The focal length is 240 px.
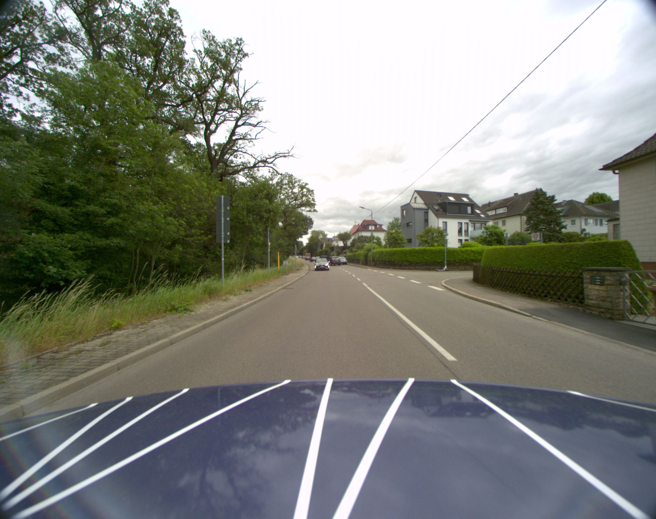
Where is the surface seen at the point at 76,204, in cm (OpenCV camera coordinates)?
(-1025, -223, 994)

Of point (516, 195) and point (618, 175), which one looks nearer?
point (618, 175)

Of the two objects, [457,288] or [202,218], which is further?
[202,218]

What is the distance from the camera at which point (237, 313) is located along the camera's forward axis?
7220 mm

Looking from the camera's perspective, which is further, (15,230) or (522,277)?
(15,230)

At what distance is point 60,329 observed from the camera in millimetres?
4361

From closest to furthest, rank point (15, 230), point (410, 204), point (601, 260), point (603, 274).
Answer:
point (603, 274) < point (601, 260) < point (15, 230) < point (410, 204)

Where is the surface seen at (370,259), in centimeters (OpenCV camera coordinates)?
(620, 7, 3482)

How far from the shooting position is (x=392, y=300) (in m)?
8.71

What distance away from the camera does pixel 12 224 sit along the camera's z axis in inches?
298

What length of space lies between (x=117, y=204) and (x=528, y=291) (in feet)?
53.8

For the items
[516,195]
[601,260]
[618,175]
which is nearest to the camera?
[601,260]

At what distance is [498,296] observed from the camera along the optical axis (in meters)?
8.61

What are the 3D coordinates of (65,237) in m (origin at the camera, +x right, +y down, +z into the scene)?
(-10.31, -0.88, 9.56)

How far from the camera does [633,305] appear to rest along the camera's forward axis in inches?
214

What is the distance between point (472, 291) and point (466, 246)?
21294 mm

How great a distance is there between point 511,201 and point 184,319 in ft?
187

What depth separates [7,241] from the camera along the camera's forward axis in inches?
289

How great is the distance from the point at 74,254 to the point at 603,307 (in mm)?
16612

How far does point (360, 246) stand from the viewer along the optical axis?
4719 centimetres

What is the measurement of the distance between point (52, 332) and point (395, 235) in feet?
103

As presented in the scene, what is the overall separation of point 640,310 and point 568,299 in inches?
49.8

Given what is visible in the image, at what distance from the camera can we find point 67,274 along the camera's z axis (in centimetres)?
895
